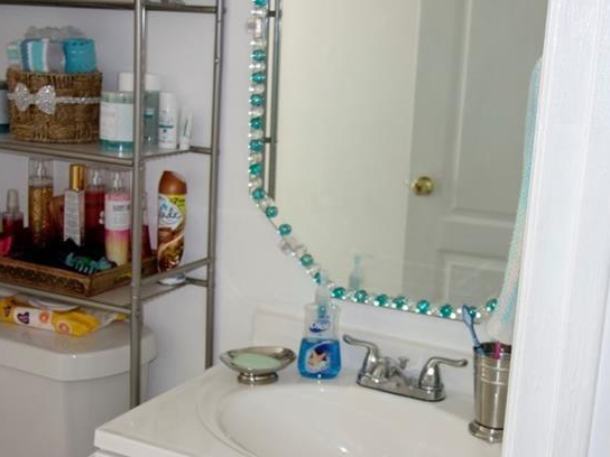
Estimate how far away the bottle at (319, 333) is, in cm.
153.8
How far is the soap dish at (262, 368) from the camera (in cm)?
151.7
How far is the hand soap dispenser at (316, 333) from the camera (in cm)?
153.8
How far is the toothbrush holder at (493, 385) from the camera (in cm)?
133.5
